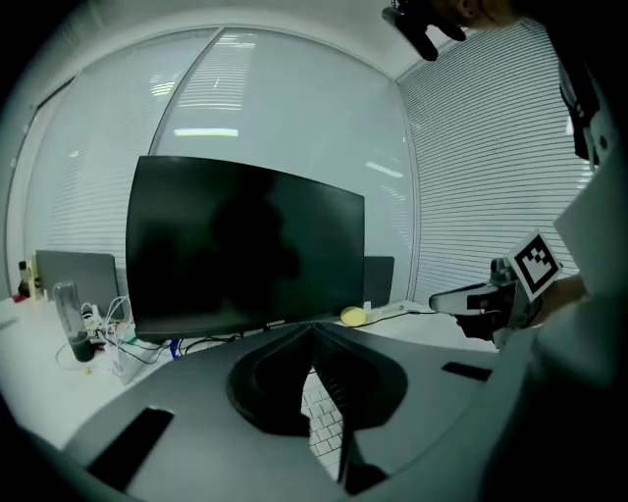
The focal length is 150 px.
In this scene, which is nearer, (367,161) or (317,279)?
(317,279)

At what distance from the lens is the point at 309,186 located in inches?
14.73

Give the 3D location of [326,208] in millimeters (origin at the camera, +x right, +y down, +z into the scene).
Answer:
(34, -116, 404)

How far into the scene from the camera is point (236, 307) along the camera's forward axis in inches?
11.02

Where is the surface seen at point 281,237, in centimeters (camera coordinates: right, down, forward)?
(-7.5, -2.7, 33.4)

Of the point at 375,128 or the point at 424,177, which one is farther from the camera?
the point at 424,177

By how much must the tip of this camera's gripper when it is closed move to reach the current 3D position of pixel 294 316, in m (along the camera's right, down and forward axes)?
(-0.056, 0.115, 0.242)

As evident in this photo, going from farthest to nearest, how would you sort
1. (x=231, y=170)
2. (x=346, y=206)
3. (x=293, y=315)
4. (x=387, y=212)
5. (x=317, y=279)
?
1. (x=387, y=212)
2. (x=346, y=206)
3. (x=317, y=279)
4. (x=293, y=315)
5. (x=231, y=170)

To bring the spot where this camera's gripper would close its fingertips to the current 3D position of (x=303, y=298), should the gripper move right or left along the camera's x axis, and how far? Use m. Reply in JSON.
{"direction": "left", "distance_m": 0.034}

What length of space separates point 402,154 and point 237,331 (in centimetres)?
114.4

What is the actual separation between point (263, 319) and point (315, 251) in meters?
0.209

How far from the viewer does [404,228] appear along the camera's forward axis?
2.458 feet

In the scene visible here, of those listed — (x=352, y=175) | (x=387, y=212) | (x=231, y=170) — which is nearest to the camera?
(x=231, y=170)

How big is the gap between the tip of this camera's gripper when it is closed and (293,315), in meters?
0.272

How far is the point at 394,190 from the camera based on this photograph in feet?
2.333

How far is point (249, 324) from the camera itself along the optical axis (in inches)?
11.52

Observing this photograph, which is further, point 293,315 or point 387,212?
point 387,212

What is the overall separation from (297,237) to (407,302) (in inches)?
30.27

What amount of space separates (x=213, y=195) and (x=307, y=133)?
1.636 ft

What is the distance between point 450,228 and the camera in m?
0.620

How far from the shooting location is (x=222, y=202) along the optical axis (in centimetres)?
26.4

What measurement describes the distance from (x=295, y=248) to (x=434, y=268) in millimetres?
810

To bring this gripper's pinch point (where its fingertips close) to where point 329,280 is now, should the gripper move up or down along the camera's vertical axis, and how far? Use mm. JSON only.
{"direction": "down", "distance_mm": 36}

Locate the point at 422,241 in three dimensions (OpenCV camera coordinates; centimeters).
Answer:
(65.1, -4.8, 77.2)

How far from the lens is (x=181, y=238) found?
0.223 metres

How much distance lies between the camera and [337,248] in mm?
427

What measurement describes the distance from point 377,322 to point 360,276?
0.770ft
